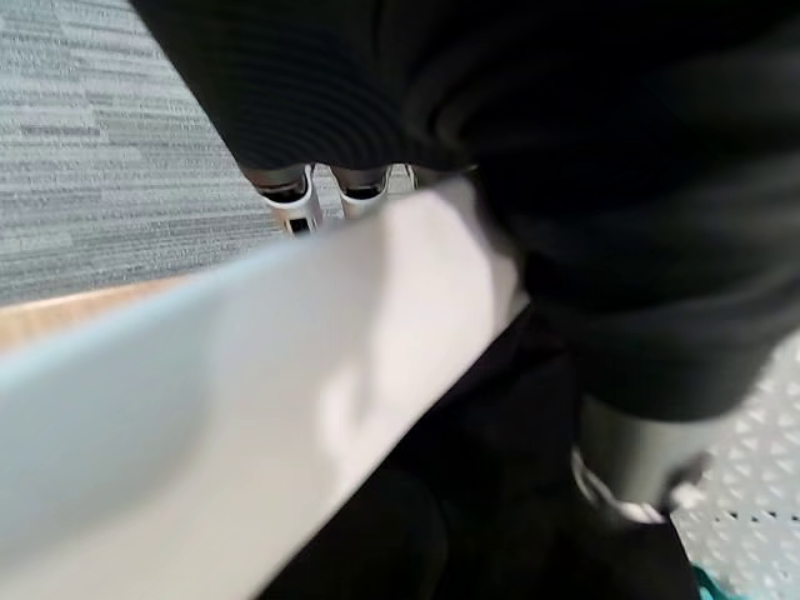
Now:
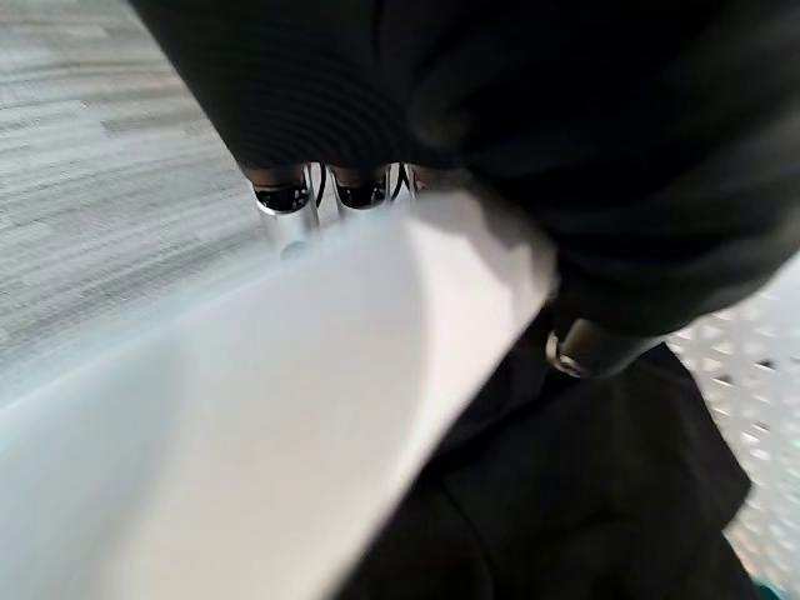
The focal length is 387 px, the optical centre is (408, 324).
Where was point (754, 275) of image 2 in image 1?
on the gripper
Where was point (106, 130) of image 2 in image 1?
hidden
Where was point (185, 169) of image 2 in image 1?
hidden
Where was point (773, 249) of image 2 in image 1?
on the gripper
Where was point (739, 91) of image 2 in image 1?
on the gripper
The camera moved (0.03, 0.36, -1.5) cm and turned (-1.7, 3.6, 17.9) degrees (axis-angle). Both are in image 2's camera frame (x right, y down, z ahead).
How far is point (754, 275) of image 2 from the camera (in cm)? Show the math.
Match in image 1: it moves with the camera, so can't triangulate
Depth by eye ≈ 6.5 cm
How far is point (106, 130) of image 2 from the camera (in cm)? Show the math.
Match in image 1: hidden, so can't triangulate
Depth by eye ≈ 71.6 cm
